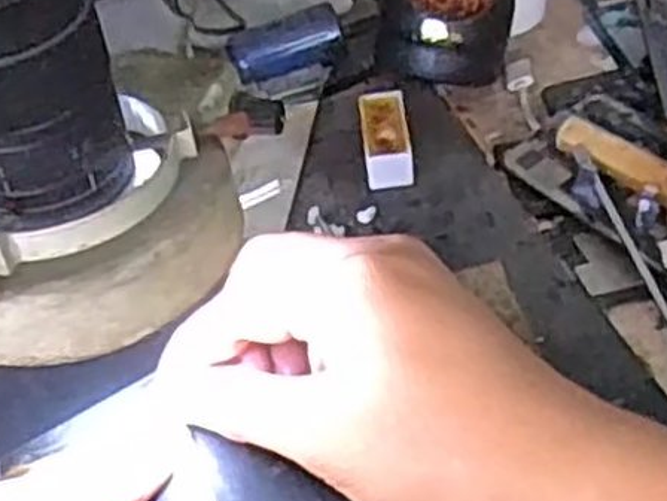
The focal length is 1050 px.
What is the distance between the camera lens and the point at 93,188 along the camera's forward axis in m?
0.276

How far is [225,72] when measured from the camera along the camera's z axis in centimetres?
33.0

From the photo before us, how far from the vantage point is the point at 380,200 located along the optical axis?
47.0 cm

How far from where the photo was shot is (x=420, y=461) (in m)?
0.299

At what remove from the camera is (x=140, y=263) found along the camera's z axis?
0.875 feet

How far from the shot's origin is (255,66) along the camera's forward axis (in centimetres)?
53.9

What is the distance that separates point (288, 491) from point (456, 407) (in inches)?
3.22

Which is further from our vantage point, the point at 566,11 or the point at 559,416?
the point at 566,11

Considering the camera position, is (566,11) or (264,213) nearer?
(264,213)

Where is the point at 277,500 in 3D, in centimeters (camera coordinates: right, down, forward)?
(-1.8, 8.2, 34.7)

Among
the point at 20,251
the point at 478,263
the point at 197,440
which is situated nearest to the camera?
the point at 20,251

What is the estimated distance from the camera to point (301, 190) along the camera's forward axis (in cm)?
47.8

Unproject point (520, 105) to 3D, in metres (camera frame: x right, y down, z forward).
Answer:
(0.097, -0.075, 0.538)

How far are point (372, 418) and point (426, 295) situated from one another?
39 mm

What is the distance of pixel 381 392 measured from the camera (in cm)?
30.0

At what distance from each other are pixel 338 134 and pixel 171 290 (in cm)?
23.9

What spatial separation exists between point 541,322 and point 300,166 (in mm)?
143

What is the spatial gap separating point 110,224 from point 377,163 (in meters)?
0.216

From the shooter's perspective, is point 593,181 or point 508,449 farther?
point 593,181

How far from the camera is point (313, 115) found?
0.505 m

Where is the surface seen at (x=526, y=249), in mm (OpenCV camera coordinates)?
(81, 0, 438)

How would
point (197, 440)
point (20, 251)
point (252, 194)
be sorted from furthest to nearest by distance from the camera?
1. point (252, 194)
2. point (197, 440)
3. point (20, 251)

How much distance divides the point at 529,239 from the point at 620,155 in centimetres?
6.0
